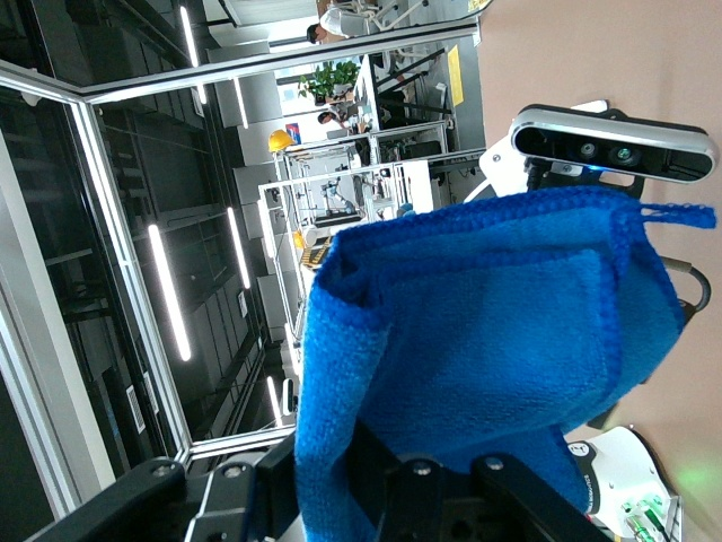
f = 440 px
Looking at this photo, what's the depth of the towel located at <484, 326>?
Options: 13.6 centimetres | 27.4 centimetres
13.6 centimetres
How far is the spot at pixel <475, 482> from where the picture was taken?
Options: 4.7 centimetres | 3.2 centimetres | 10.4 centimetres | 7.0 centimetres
10.4 centimetres
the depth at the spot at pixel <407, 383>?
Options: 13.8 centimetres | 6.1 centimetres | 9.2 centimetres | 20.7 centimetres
13.8 centimetres
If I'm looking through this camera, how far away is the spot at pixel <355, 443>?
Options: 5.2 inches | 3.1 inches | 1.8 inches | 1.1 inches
5.2 inches
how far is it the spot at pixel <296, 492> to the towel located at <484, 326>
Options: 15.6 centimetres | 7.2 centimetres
7.2 centimetres
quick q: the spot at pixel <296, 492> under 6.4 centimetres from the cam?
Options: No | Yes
No
